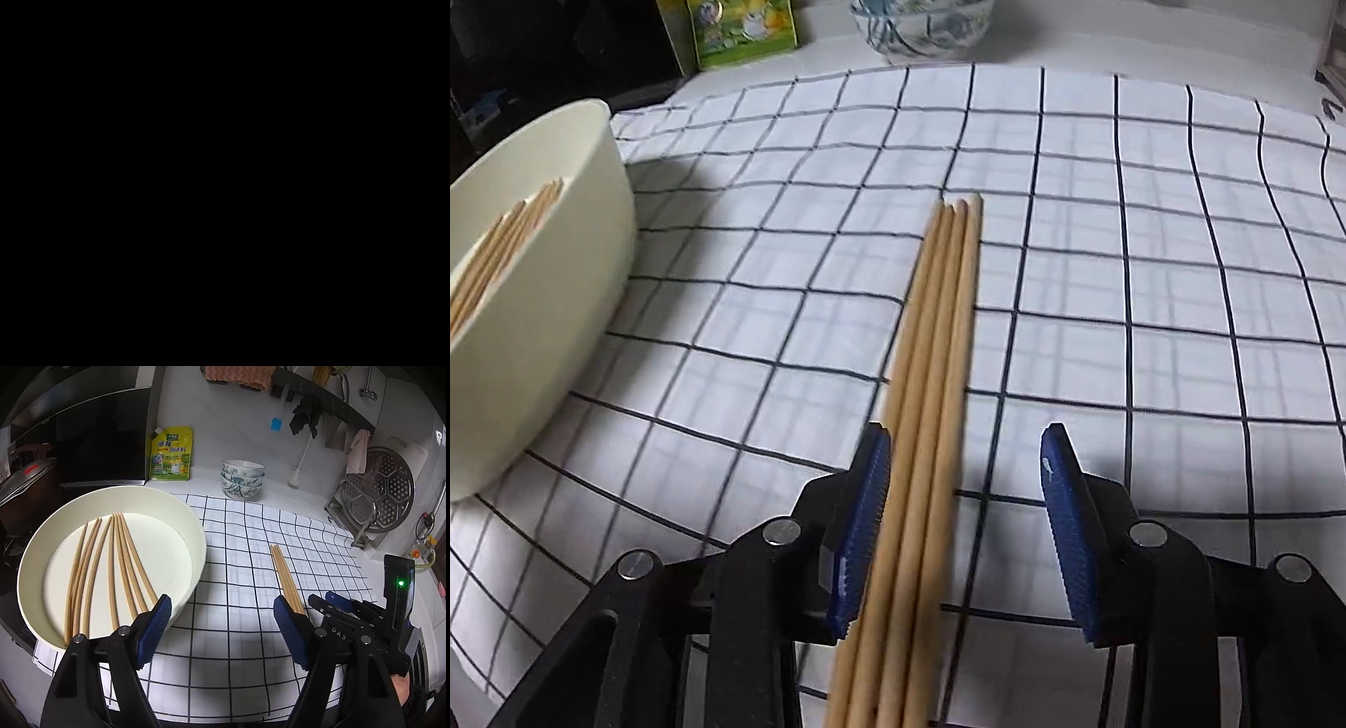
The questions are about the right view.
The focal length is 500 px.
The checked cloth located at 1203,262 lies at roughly 192 millimeters from the camera.
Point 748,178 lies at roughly 287 millimeters from the camera.
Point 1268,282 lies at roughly 179 millimeters from the camera.
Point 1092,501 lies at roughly 88 millimeters from the camera.
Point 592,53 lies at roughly 415 millimeters from the camera.
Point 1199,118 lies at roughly 228 millimeters from the camera.
